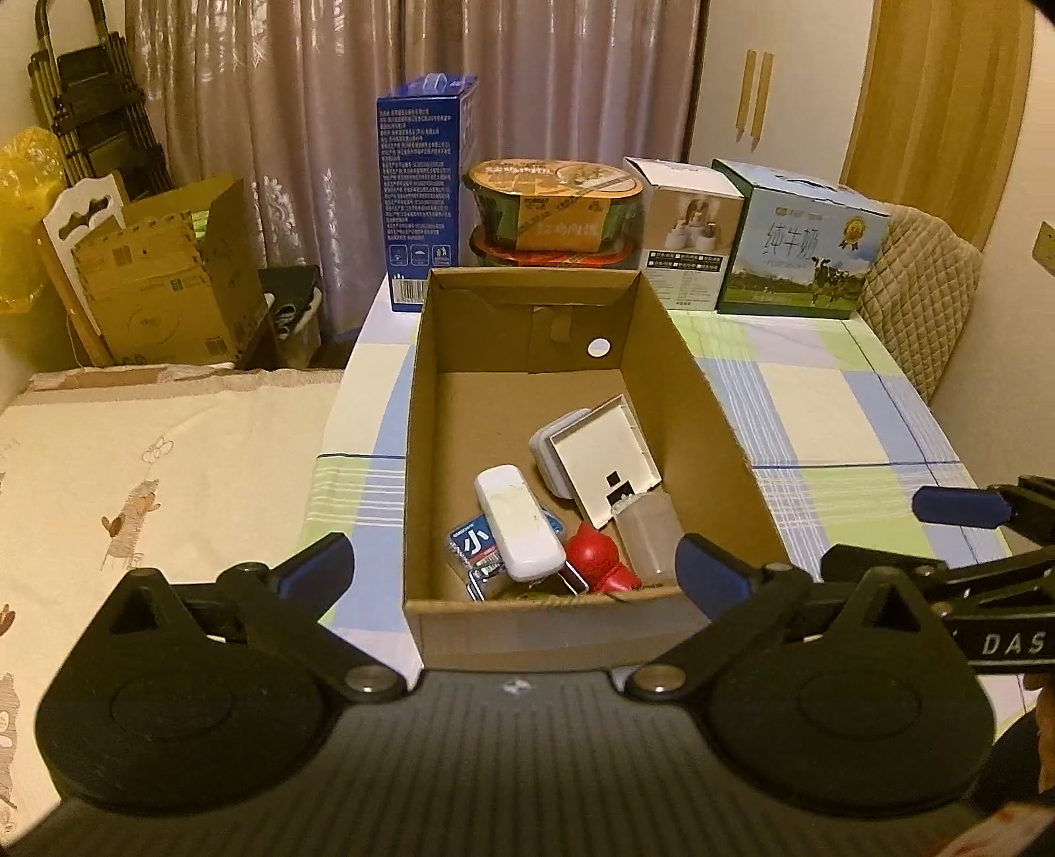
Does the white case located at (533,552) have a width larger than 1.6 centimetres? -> Yes.
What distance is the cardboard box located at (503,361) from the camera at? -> 52.9 centimetres.
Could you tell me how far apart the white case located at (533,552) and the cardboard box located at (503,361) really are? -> 26.1 centimetres.
